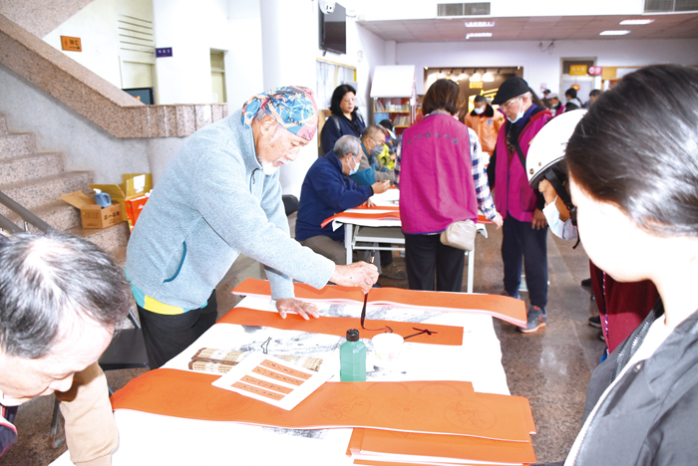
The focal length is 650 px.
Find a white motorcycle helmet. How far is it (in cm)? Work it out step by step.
Position in the image: (550, 145)
Opposite edges: (528, 183), (575, 110)
Size in pixels = √((575 − 528)² + (183 − 110)²) = 87 px
True size ≈ 24.0 cm
Depth = focal length × true size / size in pixels = 650 × 24.0 / 87 = 179.3 cm
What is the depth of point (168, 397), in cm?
161.4
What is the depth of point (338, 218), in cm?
370.4
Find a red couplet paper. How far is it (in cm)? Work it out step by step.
Position in the image: (335, 407)
Opposite edges: (114, 395), (521, 416)
Size in pixels = √((521 − 114)² + (416 − 395)²) = 408 px
True size ≈ 97.9 cm
Depth = focal length × true size / size in pixels = 650 × 97.9 / 408 = 156.0 cm
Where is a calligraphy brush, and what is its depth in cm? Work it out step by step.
Position in the image: (366, 298)
Opposite edges: (362, 328), (373, 251)
Size in pixels = √((373 − 362)² + (328 − 251)²) = 78 px
True size ≈ 24.2 cm
Depth = focal length × true size / size in pixels = 650 × 24.2 / 78 = 201.7 cm
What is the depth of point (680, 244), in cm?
103.5
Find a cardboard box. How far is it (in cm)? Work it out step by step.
Position in the image: (94, 210)
Opposite edges: (61, 196), (120, 222)
Size in pixels = √((120 − 61)² + (222 − 196)²) = 64 px
True size ≈ 40.8 cm
Depth = focal length × true size / size in pixels = 650 × 40.8 / 64 = 414.4 cm
